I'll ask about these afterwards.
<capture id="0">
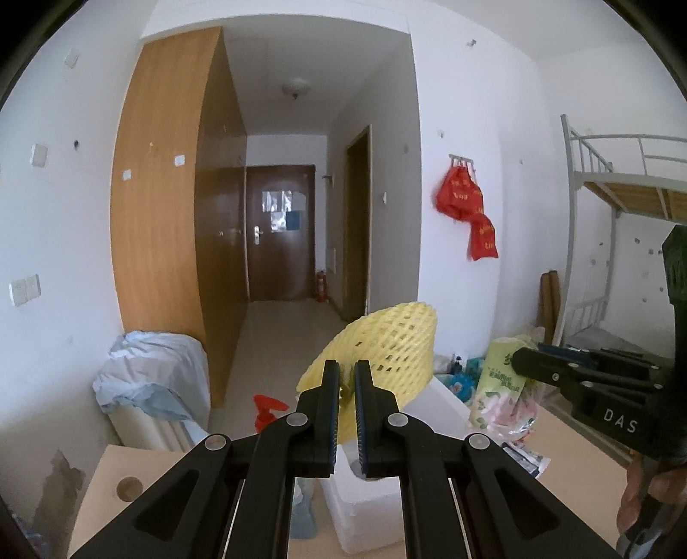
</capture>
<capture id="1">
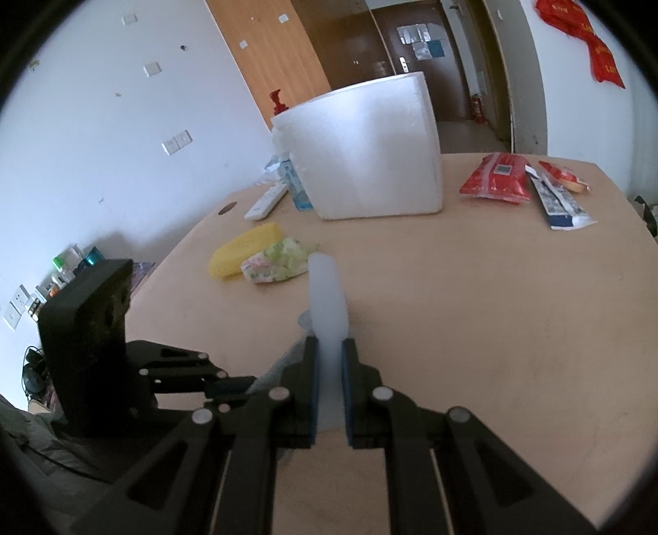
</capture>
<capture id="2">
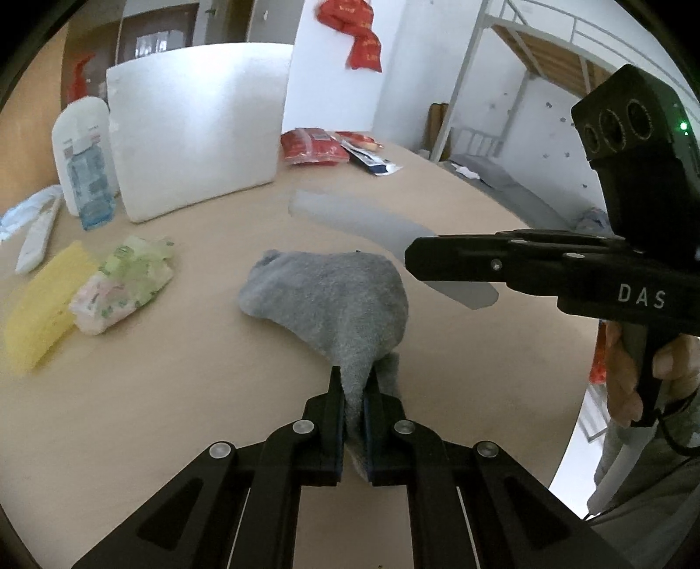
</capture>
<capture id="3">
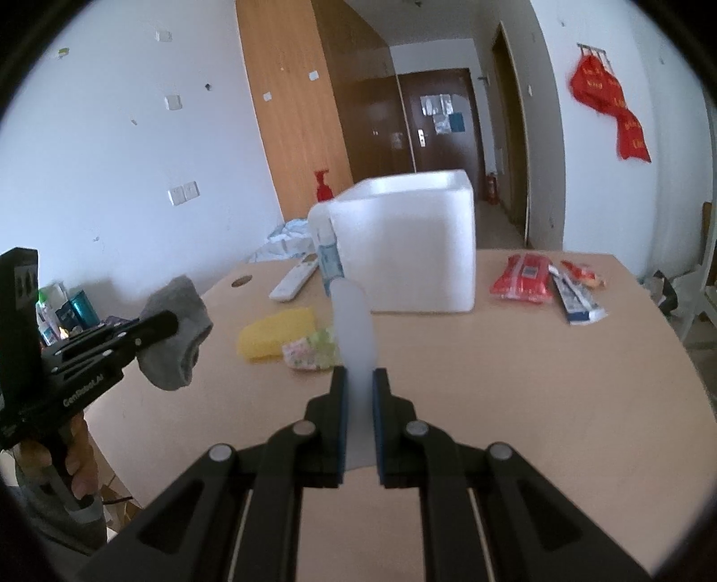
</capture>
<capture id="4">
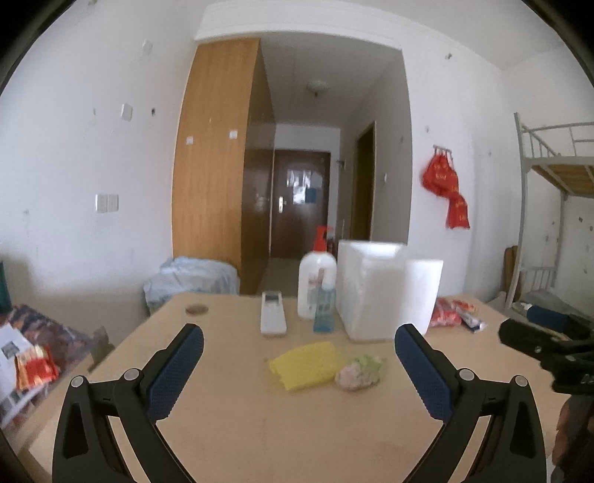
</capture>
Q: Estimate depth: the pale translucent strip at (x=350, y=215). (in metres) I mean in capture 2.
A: about 0.12 m
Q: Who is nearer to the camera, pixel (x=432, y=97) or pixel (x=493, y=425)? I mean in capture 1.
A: pixel (x=493, y=425)
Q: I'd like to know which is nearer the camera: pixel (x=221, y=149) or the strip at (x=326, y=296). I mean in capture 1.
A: the strip at (x=326, y=296)
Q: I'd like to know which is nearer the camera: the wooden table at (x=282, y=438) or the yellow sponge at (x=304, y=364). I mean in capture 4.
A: the wooden table
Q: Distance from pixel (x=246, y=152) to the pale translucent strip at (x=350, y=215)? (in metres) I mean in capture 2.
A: about 0.19 m
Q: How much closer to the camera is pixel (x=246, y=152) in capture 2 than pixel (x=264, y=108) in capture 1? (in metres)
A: 1.24 m
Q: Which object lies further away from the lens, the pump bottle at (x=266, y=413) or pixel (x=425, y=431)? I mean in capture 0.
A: the pump bottle at (x=266, y=413)
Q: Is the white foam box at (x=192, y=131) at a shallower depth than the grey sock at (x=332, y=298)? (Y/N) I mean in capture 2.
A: N
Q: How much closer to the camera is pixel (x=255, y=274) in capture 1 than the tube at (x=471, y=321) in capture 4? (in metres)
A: 0.14 m
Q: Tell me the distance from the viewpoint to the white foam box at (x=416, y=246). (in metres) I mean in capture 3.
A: about 0.31 m
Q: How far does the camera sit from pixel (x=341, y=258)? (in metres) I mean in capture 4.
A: about 0.49 m
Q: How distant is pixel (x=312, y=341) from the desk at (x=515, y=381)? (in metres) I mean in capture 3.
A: about 0.22 m
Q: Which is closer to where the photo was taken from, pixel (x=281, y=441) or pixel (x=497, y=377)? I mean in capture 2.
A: pixel (x=281, y=441)
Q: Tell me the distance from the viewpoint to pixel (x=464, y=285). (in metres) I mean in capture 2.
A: about 0.11 m
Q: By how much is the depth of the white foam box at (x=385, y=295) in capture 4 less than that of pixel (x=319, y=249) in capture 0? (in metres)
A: 3.49 m
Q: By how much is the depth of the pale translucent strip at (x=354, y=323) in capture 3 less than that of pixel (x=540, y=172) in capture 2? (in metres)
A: 1.40 m
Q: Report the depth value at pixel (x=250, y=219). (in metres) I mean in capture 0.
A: about 3.48 m
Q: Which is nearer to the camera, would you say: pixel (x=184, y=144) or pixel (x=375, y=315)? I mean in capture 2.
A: pixel (x=375, y=315)
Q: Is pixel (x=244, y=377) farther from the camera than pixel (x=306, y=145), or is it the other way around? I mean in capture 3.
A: pixel (x=306, y=145)
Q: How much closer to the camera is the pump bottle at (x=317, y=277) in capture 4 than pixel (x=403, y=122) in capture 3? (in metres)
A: 2.49 m
